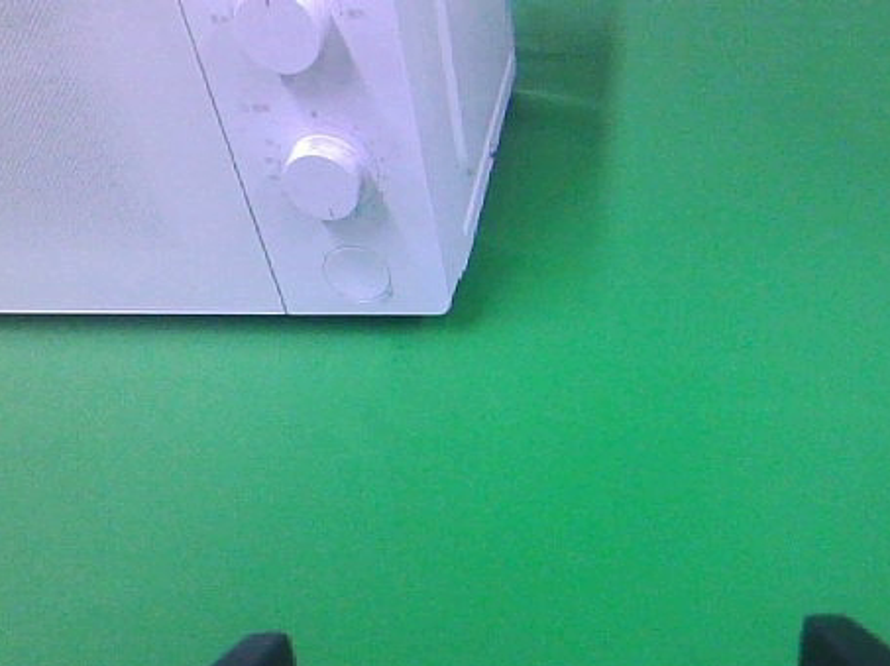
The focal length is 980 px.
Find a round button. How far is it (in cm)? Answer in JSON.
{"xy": [281, 34], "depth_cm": 40.5}
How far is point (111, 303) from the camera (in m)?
0.544
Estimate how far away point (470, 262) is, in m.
0.571
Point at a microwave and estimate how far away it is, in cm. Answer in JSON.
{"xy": [128, 156], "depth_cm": 47.6}
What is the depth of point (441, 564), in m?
0.422
